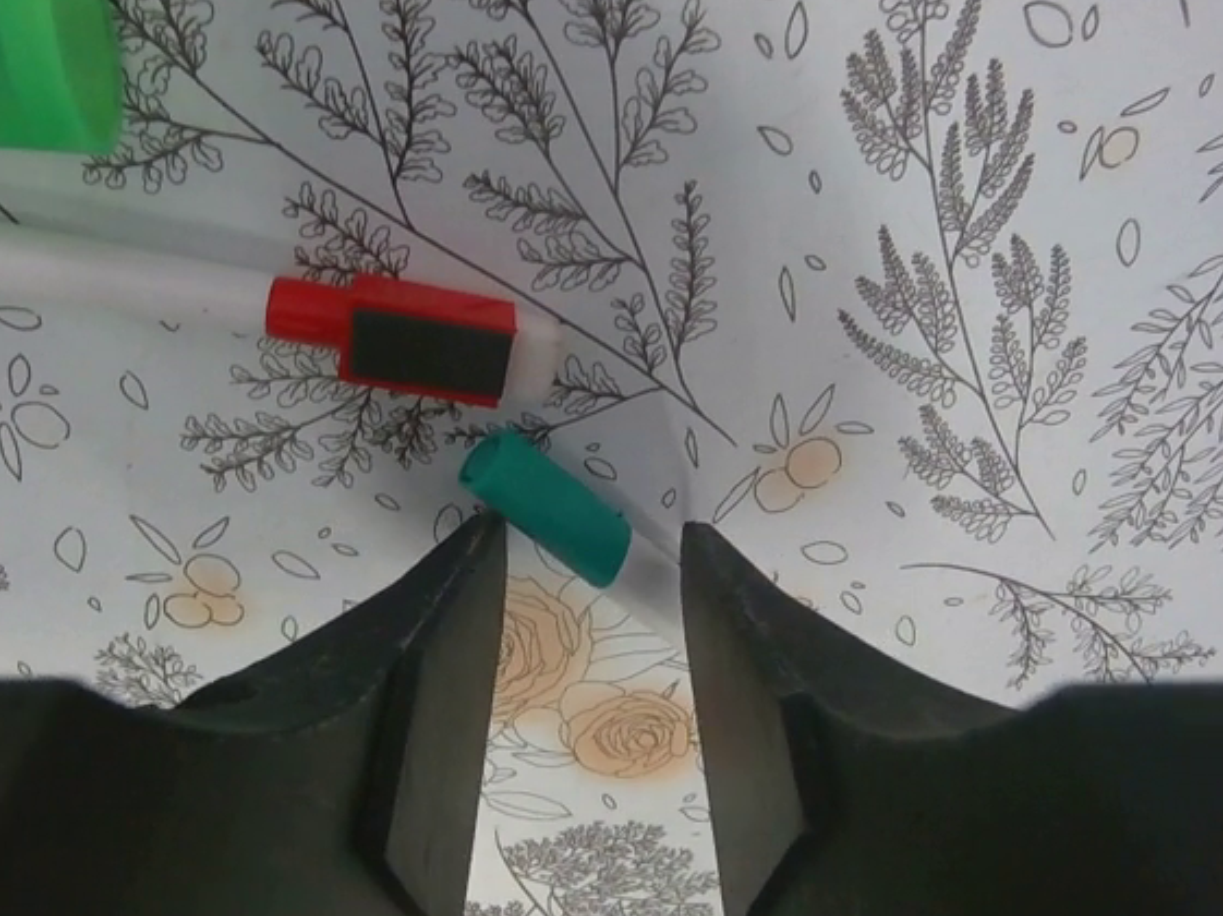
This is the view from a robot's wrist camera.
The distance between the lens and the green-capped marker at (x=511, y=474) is 13.8 centimetres.
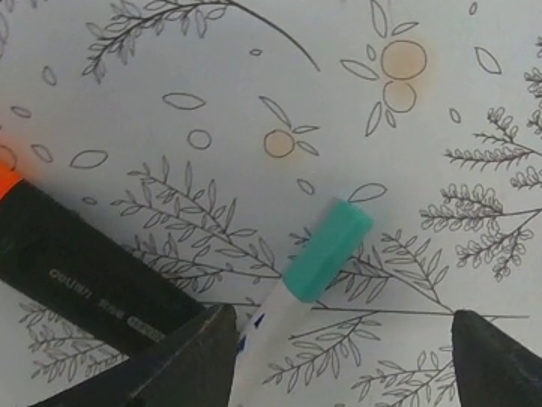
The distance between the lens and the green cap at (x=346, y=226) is 16.8 centimetres.
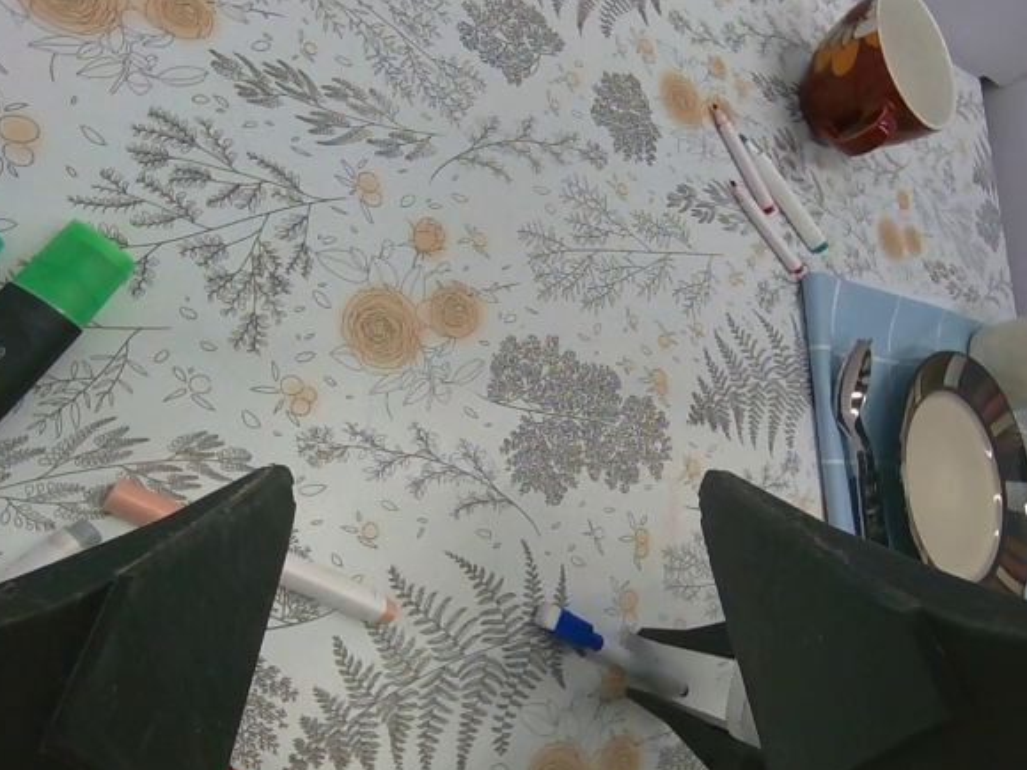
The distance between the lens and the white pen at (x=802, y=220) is 51.6 centimetres.
